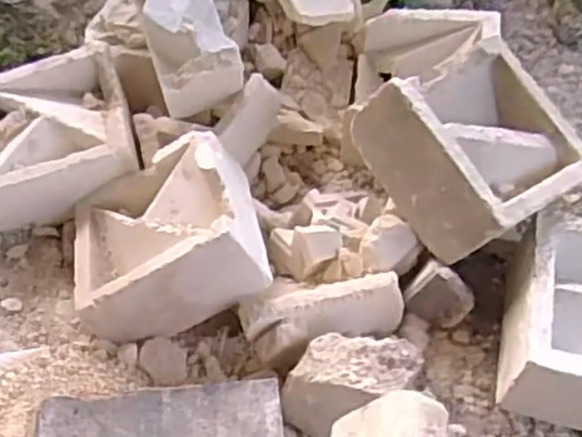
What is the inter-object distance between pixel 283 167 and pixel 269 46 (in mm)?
218

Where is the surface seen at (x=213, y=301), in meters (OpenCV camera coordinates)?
(-0.085, 0.090, 0.798)

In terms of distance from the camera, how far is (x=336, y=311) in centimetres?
79.9

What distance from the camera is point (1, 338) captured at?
82.0 cm

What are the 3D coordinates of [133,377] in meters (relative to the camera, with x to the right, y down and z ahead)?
(-0.170, 0.172, 0.775)

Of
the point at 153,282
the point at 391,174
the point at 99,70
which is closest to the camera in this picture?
the point at 153,282

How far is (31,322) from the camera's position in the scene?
0.838 meters

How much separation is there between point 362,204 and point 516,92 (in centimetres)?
21.5

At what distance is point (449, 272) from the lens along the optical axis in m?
0.844

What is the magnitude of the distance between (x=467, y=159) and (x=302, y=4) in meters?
0.380

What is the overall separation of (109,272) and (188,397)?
0.677 feet

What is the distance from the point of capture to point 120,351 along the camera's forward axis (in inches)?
31.12

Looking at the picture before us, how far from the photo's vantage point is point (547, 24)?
1220 millimetres

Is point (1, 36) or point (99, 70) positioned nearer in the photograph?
point (99, 70)

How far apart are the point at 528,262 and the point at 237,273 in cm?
31.3

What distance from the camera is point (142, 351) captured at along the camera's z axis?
2.602 ft

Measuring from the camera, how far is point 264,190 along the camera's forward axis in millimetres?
1029

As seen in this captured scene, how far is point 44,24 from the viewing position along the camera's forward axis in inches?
49.93

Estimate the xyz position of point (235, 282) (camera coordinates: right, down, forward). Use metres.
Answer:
(-0.059, 0.068, 0.782)

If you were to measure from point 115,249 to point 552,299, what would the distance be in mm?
475

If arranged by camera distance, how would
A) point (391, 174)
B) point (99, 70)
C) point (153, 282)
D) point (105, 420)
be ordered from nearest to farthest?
point (105, 420) < point (153, 282) < point (391, 174) < point (99, 70)

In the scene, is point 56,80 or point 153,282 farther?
point 56,80

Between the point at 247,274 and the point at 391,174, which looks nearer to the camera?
the point at 247,274
